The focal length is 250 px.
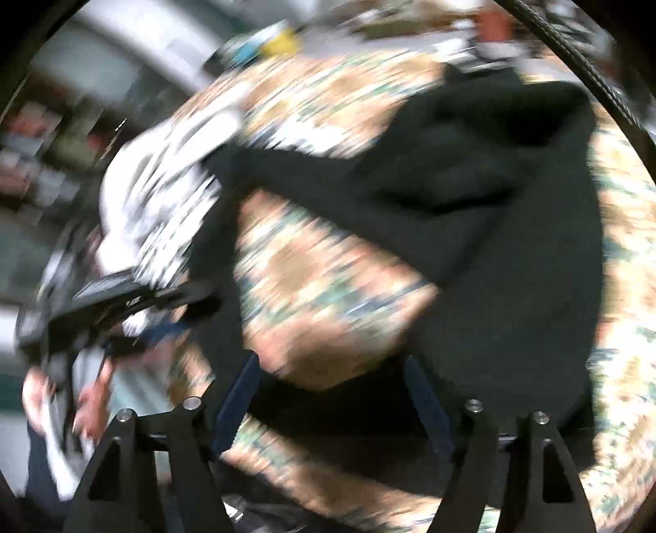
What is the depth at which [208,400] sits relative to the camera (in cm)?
7.8
